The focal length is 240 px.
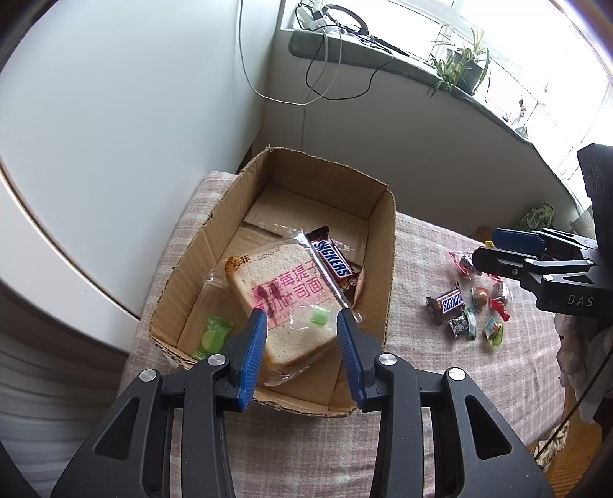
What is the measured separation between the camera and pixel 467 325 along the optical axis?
253 millimetres

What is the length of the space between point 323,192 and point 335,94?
15.82 inches

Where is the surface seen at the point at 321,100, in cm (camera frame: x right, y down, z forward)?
(5.3, -41.3, 53.4)

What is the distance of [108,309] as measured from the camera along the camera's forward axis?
5.73 inches

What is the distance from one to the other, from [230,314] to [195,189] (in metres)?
0.202

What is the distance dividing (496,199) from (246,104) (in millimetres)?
922

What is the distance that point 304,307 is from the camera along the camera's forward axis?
0.190m

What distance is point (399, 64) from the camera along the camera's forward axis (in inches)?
16.02

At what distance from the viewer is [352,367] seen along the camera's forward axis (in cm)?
8.0

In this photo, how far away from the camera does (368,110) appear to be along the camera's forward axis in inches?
21.13

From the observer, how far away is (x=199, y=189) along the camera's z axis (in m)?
0.303

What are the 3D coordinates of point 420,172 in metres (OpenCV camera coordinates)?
(0.389, -0.267, 0.672)

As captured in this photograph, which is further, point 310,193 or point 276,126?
point 276,126

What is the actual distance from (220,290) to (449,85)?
0.699m

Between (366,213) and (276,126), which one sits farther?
(276,126)

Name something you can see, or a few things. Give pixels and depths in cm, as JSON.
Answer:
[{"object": "box", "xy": [387, 268], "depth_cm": 21.3}]

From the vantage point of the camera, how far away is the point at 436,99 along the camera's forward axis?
45.8 centimetres
